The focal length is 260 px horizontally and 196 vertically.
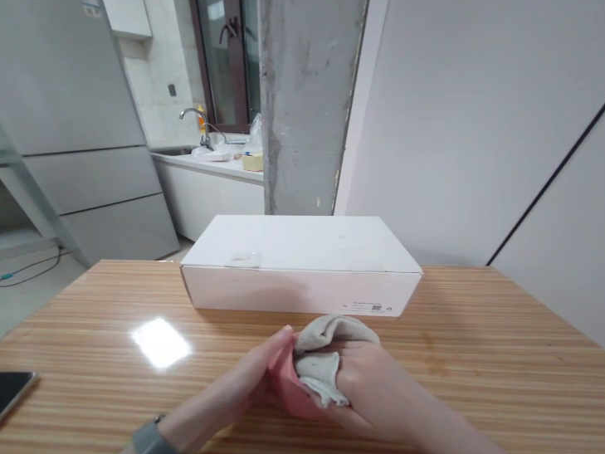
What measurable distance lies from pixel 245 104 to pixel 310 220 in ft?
5.095

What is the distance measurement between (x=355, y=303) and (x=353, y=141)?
51.0cm

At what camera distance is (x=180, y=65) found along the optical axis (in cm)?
175.8

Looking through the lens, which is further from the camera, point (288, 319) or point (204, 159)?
point (204, 159)

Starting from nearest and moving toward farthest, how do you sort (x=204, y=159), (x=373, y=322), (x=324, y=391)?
(x=324, y=391) → (x=373, y=322) → (x=204, y=159)

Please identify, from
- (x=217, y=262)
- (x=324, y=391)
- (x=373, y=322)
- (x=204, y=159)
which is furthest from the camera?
(x=204, y=159)

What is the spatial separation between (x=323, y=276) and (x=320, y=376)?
6.49 inches

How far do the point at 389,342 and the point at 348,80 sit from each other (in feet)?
2.062

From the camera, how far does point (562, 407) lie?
32.4cm

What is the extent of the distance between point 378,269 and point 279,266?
13.8cm

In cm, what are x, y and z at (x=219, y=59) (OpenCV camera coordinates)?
(-54.3, -141.7, 170.3)

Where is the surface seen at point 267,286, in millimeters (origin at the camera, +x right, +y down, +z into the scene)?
(-54, 120, 378)

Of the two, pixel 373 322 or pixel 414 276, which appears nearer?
pixel 414 276

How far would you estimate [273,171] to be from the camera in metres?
0.799

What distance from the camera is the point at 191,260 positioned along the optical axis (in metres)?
0.369

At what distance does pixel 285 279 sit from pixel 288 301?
0.065m

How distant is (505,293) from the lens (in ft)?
1.698

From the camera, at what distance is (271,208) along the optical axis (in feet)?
2.919

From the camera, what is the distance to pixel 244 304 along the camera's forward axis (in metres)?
0.404

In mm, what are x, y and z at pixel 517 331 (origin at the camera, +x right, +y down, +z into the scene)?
(323, 214, 429)

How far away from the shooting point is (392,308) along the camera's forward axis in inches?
16.62

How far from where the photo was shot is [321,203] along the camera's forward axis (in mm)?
744

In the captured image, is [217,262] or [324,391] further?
[217,262]
